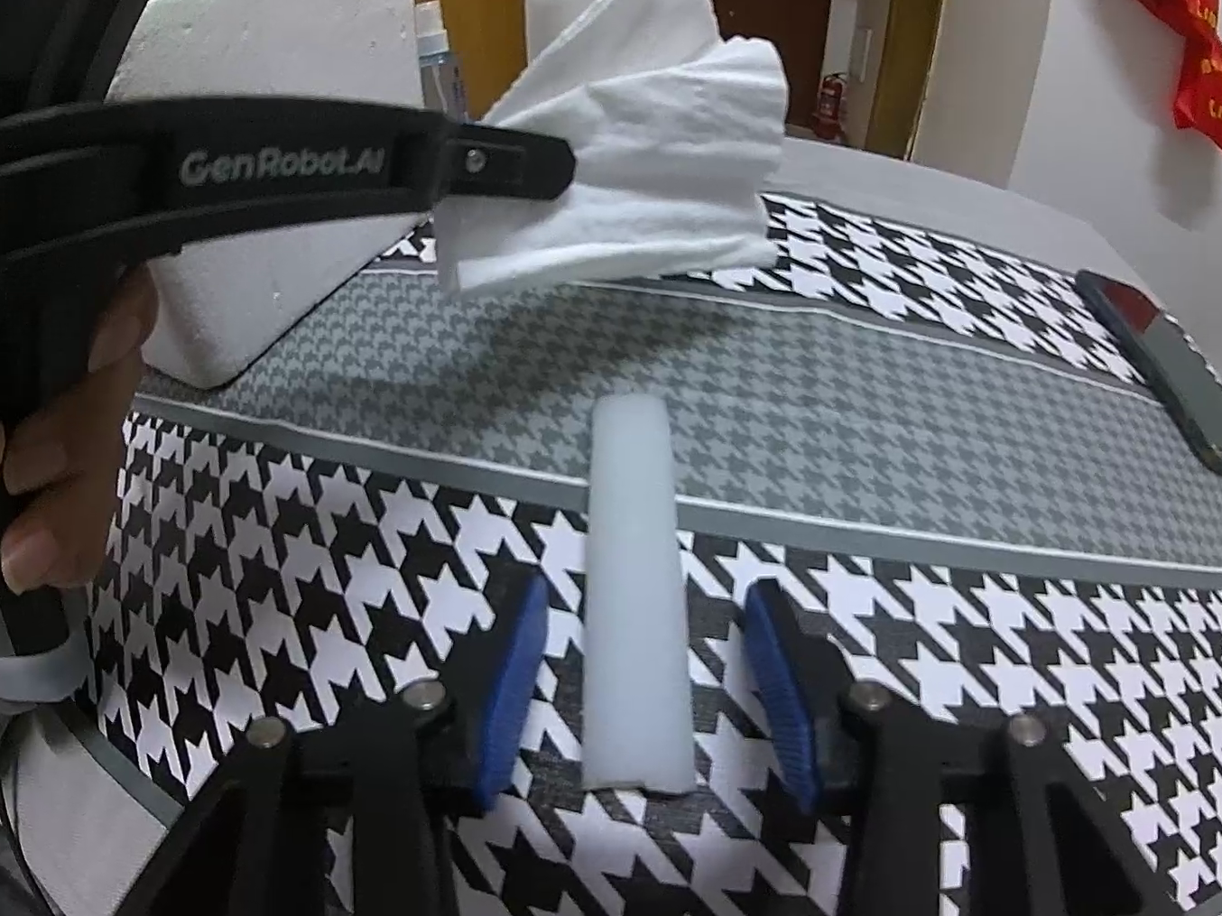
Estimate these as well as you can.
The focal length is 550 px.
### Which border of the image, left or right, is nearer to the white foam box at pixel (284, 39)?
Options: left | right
left

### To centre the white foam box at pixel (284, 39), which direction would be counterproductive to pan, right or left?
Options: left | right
right

